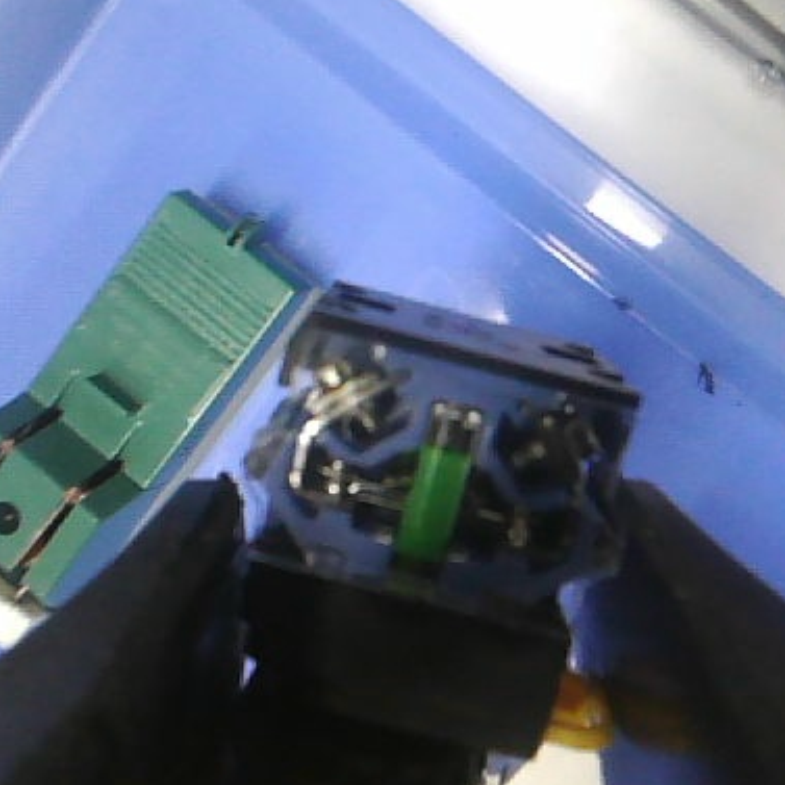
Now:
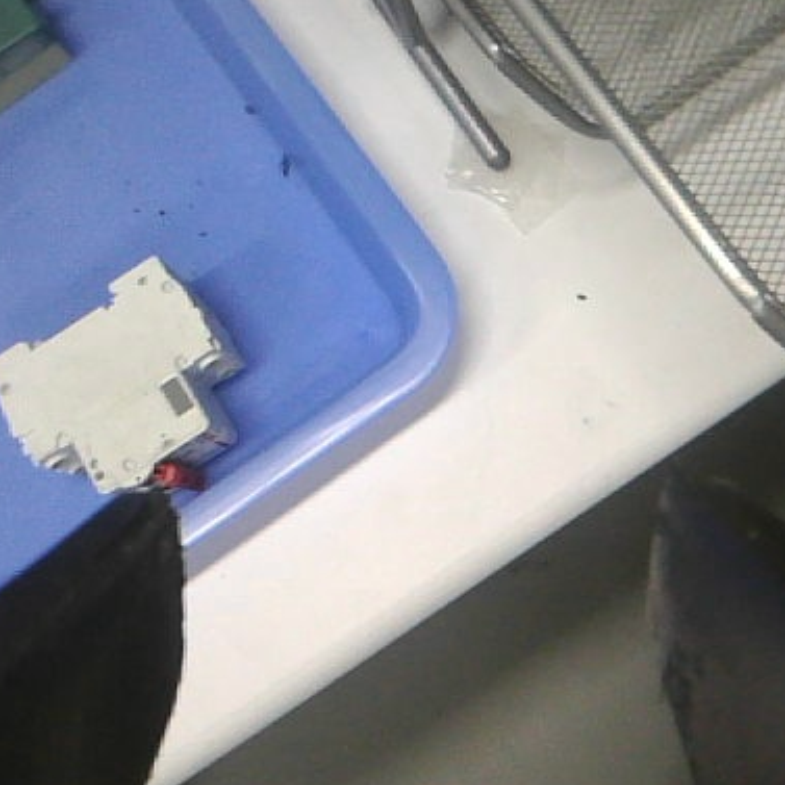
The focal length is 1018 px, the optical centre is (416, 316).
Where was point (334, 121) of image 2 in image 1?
out of view
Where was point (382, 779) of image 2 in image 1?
hidden
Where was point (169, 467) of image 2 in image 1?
out of view
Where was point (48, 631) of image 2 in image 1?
on the gripper
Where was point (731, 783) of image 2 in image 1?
on the gripper
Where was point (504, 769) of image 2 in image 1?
hidden
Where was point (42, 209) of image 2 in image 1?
hidden
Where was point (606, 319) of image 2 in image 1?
out of view
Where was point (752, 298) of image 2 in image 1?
out of view
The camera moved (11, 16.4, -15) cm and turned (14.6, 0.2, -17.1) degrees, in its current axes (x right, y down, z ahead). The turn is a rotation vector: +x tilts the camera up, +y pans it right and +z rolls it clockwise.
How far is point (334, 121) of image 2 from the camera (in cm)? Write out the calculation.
Same point in image 1: out of view, so can't triangulate
Estimated depth ≈ 37.8 cm
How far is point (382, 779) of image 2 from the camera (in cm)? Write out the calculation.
Same point in image 1: hidden, so can't triangulate
Estimated depth ≈ 100.9 cm
